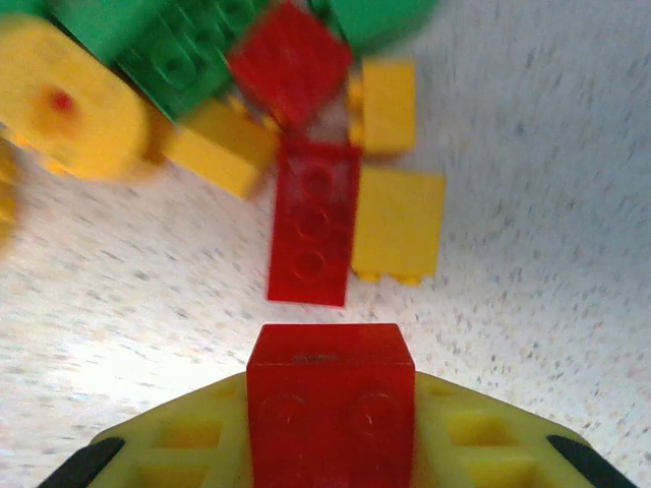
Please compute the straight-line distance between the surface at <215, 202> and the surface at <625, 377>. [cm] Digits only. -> 20.8
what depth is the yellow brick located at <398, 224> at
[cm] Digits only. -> 14.7
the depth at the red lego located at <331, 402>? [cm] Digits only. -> 7.4
